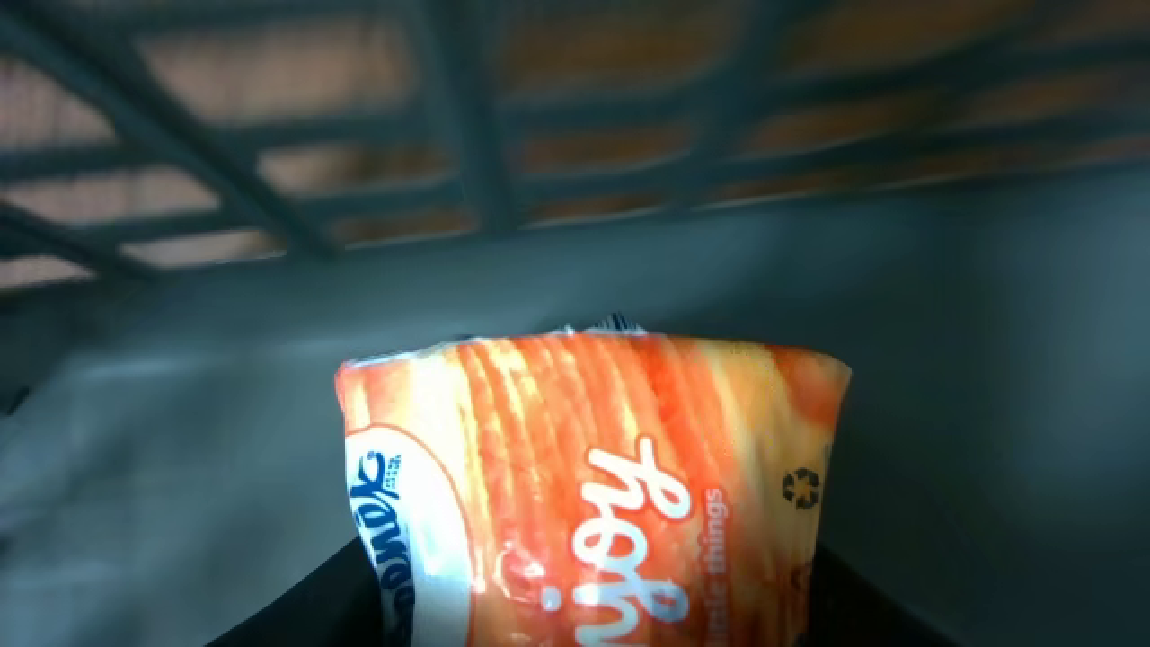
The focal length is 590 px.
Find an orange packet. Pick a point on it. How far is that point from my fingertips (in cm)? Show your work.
Where the fingertips would meet: at (573, 530), depth ~ 9.5 cm
Orange packet: at (588, 466), depth ~ 6.5 cm
Forward = object depth - fingertip depth = 6.5 - 9.5 = -3.0 cm
Right of the fingertips ~ 0.2 cm
Down from the fingertips ~ -1.8 cm
Total distance = sqrt(forward**2 + right**2 + down**2) = sqrt((-3.0)**2 + 0.2**2 + (-1.8)**2) = 3.5 cm
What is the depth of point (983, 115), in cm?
11.4
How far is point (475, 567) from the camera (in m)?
0.06
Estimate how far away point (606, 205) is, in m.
0.13
